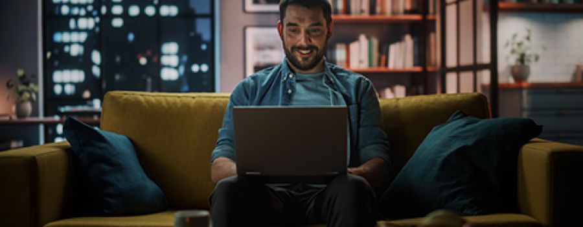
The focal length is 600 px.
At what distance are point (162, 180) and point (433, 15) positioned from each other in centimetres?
372

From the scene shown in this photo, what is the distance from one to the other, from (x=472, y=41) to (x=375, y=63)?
1128 mm

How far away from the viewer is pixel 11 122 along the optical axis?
17.1 feet

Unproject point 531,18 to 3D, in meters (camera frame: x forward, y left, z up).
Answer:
(5.68, -2.26, 0.89)

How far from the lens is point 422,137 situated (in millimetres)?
2258

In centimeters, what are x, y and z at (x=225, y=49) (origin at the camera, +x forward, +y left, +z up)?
(607, 67, 64)

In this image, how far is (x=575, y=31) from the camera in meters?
5.71

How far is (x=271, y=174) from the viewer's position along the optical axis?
1.55 m

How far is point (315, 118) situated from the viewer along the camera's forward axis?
1523 mm

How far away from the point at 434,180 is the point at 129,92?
4.29 feet

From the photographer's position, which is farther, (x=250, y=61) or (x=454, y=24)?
(x=250, y=61)

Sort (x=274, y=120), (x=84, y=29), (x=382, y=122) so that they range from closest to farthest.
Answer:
(x=274, y=120)
(x=382, y=122)
(x=84, y=29)

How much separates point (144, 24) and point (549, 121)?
2870 centimetres

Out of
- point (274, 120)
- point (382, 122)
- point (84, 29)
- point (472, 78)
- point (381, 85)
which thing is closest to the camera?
point (274, 120)

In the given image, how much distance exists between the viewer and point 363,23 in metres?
5.88

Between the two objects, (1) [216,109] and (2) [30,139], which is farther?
(2) [30,139]

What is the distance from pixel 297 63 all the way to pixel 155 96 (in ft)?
2.07

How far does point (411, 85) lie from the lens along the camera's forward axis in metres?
5.85

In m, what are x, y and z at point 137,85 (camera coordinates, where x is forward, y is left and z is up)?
(27.30, 6.97, 1.28)

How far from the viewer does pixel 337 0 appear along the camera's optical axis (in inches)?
215

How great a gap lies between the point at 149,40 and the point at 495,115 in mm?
35148

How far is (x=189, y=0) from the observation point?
2427 centimetres

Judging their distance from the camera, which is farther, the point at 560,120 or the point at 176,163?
the point at 560,120
